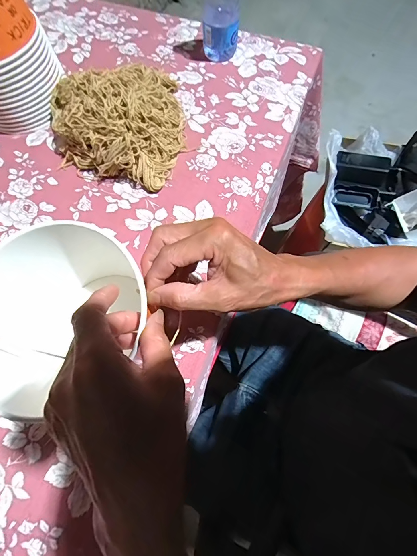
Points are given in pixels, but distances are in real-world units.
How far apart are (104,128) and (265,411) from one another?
53.4cm

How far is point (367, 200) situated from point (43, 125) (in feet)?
2.373

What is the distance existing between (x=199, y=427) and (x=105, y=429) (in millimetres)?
427

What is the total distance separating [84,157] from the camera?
1.472 feet

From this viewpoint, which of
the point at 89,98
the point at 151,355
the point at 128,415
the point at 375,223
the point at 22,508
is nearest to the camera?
the point at 128,415

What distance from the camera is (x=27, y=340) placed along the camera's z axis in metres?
0.304

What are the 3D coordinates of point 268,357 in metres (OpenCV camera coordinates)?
(0.117, 0.154, 0.552)

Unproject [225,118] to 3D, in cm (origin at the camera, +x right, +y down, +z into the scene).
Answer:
(3.0, -27.7, 49.3)

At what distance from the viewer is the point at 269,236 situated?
1.277 metres

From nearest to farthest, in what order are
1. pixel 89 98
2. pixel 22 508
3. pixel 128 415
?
pixel 128 415, pixel 22 508, pixel 89 98

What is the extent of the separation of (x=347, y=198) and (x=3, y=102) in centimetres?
74.1

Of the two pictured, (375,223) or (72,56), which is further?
(375,223)

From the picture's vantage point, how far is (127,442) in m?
0.161

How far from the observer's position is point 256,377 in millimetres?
541

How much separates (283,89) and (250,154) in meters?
0.164

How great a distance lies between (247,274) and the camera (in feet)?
0.778

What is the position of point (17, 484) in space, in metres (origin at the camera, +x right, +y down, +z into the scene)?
(-0.209, 0.226, 0.316)

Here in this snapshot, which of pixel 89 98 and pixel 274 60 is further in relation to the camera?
pixel 274 60

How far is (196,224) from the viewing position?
255mm

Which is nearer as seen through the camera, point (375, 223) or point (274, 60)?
point (274, 60)

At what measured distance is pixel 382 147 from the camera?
704 millimetres

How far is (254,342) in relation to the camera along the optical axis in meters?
0.573

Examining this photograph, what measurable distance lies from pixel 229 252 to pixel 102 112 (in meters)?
0.337
